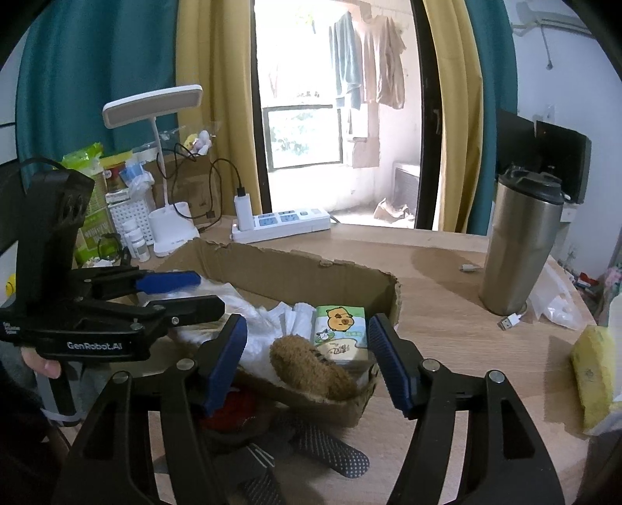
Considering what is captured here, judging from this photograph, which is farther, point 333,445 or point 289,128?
point 289,128

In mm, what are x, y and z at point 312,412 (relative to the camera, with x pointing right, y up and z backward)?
(4, -109, -139)

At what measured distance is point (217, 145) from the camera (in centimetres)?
54.3

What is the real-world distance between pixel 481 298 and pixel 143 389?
34.0 centimetres

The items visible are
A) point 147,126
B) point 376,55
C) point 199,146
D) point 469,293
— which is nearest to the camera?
point 469,293

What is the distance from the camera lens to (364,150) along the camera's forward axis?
2263mm

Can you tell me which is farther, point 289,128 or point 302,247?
point 289,128

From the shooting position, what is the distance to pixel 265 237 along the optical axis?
44.0cm

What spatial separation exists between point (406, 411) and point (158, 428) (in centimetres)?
21.3

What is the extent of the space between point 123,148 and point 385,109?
2.290m

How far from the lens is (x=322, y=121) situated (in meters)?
2.120

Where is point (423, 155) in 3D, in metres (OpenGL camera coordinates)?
(0.571, 0.485, -1.005)

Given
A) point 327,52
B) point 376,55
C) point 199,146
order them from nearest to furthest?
point 199,146 < point 376,55 < point 327,52

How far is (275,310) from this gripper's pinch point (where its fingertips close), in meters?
0.129

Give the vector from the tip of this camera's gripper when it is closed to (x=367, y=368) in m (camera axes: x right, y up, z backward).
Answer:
(0.047, -0.055, -0.043)

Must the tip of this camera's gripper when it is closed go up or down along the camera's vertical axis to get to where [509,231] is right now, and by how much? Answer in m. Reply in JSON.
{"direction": "up", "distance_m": 0.061}

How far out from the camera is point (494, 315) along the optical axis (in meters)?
0.223

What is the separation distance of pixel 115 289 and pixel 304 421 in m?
0.186

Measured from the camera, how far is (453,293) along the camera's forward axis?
27.0 centimetres

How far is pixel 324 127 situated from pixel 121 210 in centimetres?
219.1

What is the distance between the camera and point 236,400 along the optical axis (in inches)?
6.12

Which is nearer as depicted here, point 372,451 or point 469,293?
point 372,451

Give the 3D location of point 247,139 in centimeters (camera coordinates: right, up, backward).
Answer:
(-15.2, 29.3, -55.0)

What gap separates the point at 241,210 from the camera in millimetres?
405

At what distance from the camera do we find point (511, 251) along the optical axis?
0.621 feet

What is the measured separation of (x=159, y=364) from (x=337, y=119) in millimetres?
2469

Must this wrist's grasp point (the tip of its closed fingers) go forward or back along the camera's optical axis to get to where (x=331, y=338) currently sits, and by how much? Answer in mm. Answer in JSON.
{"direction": "forward", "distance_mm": 65}
